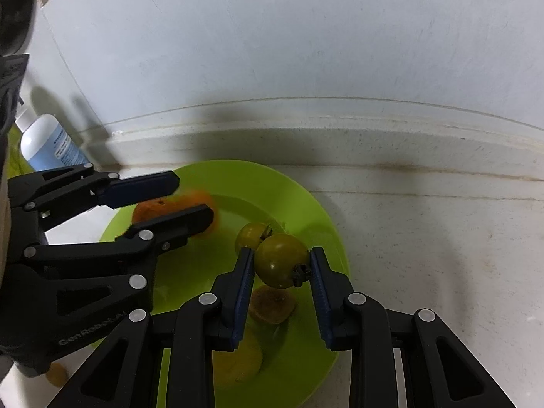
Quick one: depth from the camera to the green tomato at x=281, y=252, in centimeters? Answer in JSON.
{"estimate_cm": 10.8}
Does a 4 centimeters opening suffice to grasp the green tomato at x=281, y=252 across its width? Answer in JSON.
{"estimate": true}
